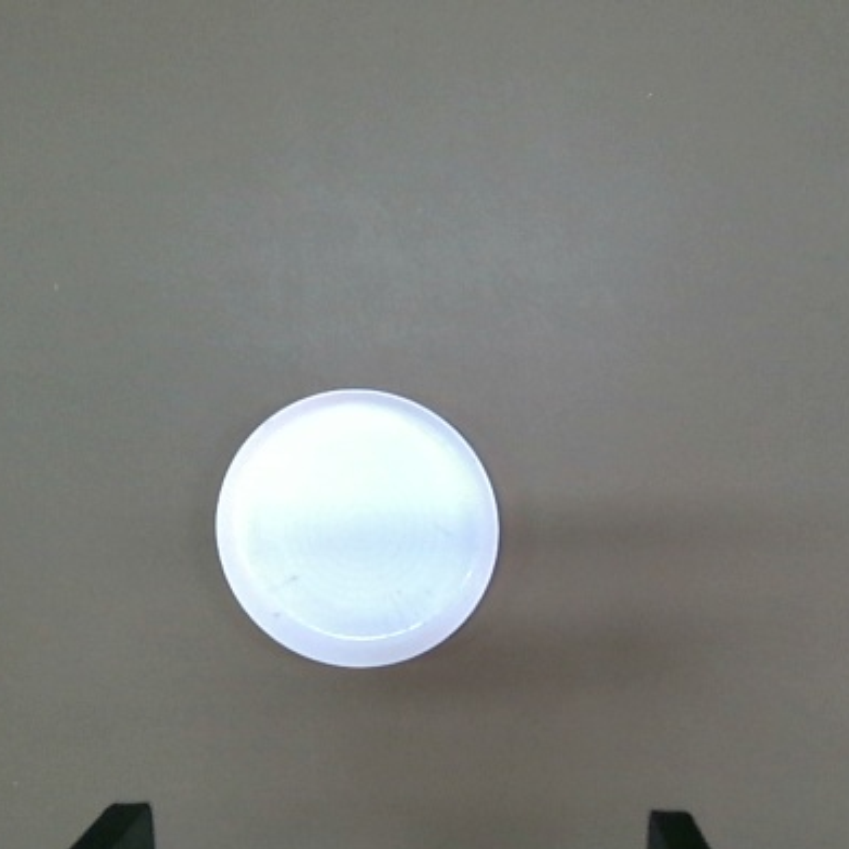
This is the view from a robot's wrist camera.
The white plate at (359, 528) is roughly 7 inches across.
